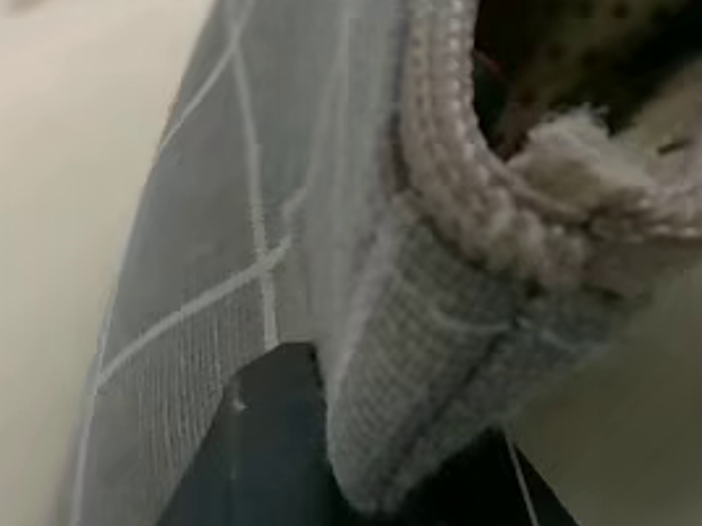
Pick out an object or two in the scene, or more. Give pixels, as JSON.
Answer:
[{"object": "small grey plaid fabric pouch", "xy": [294, 184]}]

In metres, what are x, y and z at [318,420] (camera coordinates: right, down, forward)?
(-0.002, 0.011, 0.073)

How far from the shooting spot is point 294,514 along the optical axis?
2.55 inches

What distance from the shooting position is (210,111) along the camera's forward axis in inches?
6.23

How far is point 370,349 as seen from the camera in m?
0.065

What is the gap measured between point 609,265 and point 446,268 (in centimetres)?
1.0

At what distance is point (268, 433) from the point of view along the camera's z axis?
0.234ft

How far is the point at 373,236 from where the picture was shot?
0.063 metres

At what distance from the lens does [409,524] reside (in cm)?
6.7

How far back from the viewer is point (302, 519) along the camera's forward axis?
0.065 m

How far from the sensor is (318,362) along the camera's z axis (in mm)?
79

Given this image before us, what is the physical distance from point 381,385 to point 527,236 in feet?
0.046

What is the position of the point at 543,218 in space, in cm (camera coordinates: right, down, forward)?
(1.1, -0.2, 6.0)
